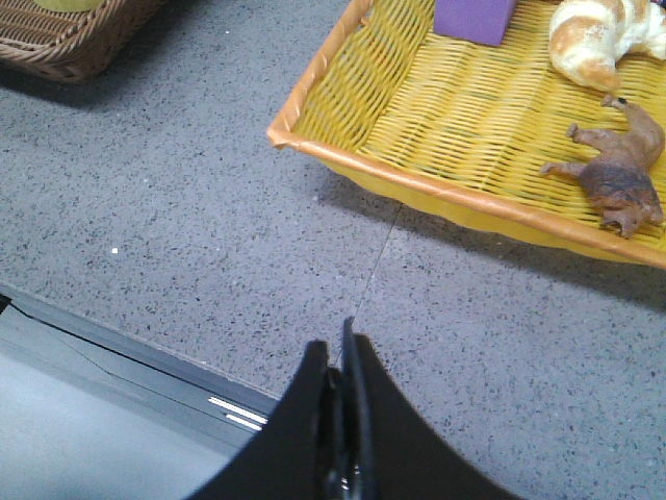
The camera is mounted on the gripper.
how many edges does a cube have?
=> A cube has 12 edges.
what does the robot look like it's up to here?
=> Probably picking or placing items in baskets
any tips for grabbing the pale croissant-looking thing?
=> Grip gently around the thick middle
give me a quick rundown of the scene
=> A dark gripper points over a speckled gray surface with a woven yellow tray at the upper right and part of a brown wicker container at the upper left. The tray holds a couple of bread-like items, one pale and one darker brown, plus a purple object at the top edge. A smooth, pale surface shows at the lower left.
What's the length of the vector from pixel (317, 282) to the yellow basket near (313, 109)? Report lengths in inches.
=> approx. 4.5 inches
